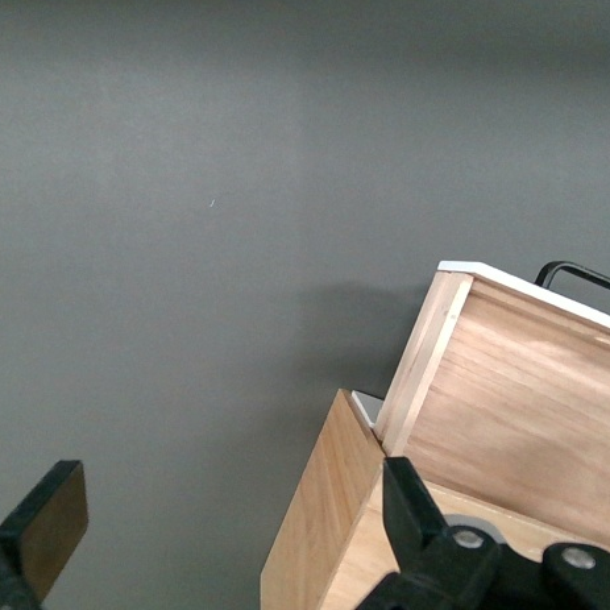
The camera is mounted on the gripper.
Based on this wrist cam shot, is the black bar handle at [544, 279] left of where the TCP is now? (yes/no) no
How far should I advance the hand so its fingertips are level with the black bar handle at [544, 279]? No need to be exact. approximately 0.28 m
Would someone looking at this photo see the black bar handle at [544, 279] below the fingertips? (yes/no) no
